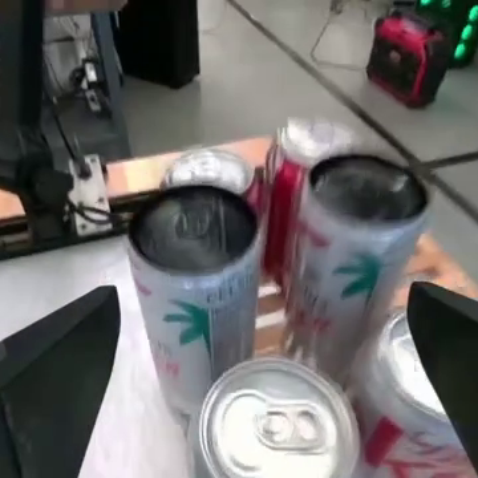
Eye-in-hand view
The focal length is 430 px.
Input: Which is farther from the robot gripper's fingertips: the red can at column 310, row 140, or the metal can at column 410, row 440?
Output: red can
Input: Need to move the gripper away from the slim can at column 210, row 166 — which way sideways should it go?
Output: right
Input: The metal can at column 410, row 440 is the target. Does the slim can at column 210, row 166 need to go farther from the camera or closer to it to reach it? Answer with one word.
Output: closer
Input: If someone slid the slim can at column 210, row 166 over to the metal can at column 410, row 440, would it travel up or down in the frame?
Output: down
